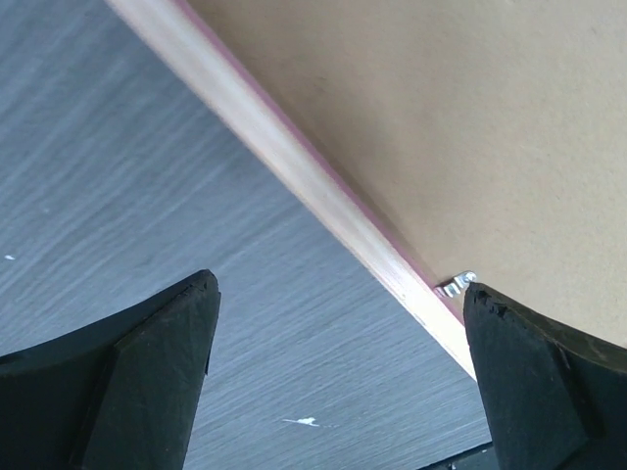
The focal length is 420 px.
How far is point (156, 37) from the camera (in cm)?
13.7
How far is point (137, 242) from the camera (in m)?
0.194
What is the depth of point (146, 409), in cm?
9.6
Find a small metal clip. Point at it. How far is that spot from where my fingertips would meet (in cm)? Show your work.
Where the fingertips would meet: pixel (341, 288), depth ≈ 14.9 cm
Small metal clip: pixel (453, 288), depth ≈ 20.3 cm
Forward = object depth − fingertip depth = 20.3 − 14.9 = 5.4 cm
Right of the fingertips ≈ 5.2 cm
Down from the fingertips ≈ 0.7 cm
Straight-line distance = √(forward² + right² + down²) = √(5.4² + 5.2² + 0.7²) = 7.5 cm
